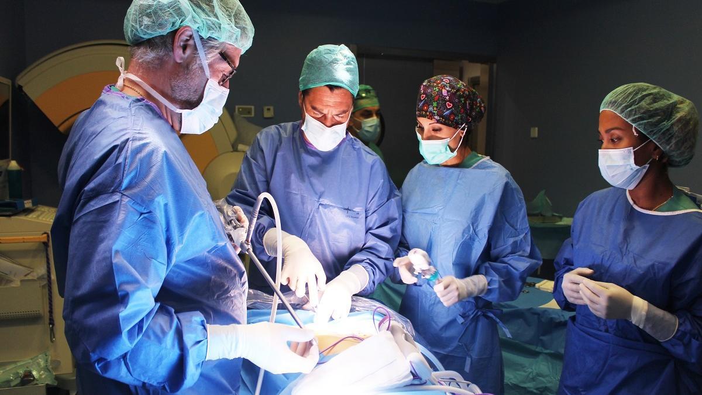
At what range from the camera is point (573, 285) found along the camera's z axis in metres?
1.57

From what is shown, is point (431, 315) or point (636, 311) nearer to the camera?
point (636, 311)

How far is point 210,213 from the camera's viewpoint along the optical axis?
0.99 metres

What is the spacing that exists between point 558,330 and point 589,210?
3.89 feet

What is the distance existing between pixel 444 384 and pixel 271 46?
4.05 m

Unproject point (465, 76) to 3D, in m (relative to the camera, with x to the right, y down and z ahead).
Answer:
(1.31, -1.38, 5.71)

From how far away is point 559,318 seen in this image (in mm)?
2639

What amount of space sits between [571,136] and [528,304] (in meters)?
2.59

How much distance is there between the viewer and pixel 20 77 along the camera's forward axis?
330 centimetres

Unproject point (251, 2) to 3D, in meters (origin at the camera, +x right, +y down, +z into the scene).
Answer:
(-0.90, -1.78, 4.54)

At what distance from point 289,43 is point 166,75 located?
12.7 ft

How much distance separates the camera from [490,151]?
18.7 ft

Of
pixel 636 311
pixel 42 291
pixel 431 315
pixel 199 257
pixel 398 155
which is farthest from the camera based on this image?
pixel 398 155

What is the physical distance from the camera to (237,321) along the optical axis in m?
1.09

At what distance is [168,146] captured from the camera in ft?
3.13

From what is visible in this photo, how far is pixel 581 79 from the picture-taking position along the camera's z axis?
463cm

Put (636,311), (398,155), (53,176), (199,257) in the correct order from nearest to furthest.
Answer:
(199,257)
(636,311)
(53,176)
(398,155)

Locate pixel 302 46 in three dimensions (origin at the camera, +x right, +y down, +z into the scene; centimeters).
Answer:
(-46, -143, 473)

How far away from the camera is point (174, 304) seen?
99 centimetres

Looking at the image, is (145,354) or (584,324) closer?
(145,354)

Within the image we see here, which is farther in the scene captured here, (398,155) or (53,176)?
(398,155)

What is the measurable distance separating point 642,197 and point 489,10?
4.47 metres

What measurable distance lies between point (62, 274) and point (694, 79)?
13.7 ft
